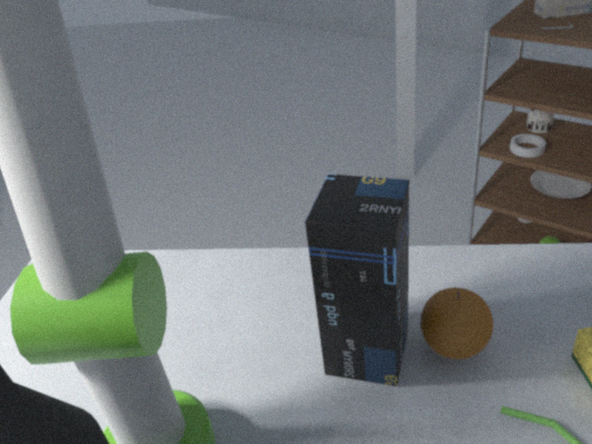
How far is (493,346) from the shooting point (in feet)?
1.79

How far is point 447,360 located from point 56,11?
0.44m

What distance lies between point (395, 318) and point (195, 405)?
190 millimetres

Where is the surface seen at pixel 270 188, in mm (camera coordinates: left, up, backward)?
(113, 155, -2587)

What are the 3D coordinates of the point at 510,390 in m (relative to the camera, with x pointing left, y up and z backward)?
(-0.197, -0.155, -0.503)

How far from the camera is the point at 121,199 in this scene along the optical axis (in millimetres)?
2650

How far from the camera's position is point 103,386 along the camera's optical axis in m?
0.40

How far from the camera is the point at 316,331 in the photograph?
0.59m

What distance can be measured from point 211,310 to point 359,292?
0.23 meters

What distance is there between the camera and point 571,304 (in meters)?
0.58

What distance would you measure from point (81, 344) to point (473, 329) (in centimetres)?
32.7

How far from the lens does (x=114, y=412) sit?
1.371 ft

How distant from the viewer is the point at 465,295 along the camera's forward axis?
1.705 feet

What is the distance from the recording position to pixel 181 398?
501mm

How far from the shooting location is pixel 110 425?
435 mm

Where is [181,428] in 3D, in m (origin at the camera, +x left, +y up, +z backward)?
(0.094, -0.169, -0.466)
